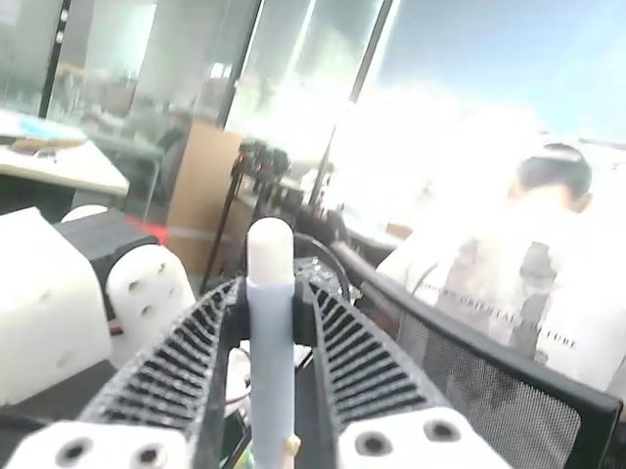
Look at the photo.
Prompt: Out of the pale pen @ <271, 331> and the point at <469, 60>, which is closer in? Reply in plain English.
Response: The pale pen @ <271, 331>, by the look of it.

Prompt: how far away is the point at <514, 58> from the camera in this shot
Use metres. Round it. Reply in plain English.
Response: 2.5 m.

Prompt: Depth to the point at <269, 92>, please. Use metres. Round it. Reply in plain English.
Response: Roughly 3.2 m.

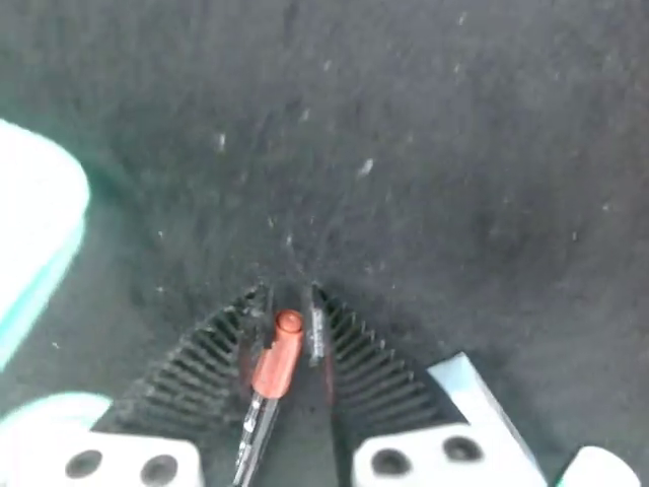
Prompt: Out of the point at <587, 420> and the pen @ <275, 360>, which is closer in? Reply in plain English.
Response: The pen @ <275, 360>, by the look of it.

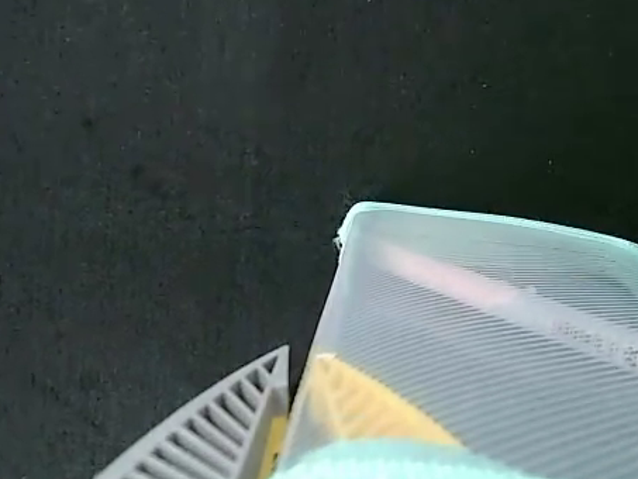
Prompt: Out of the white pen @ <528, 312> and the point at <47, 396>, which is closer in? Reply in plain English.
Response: The white pen @ <528, 312>, by the look of it.

